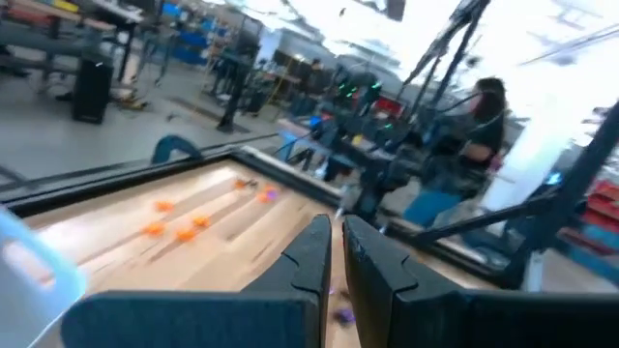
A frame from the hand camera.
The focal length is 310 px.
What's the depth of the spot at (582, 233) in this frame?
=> ~29.7 inches
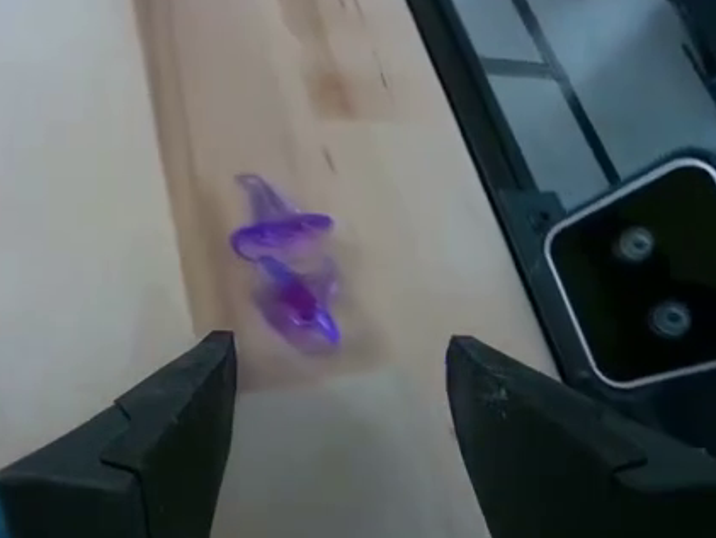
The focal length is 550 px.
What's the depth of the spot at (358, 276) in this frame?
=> ~5.3 inches
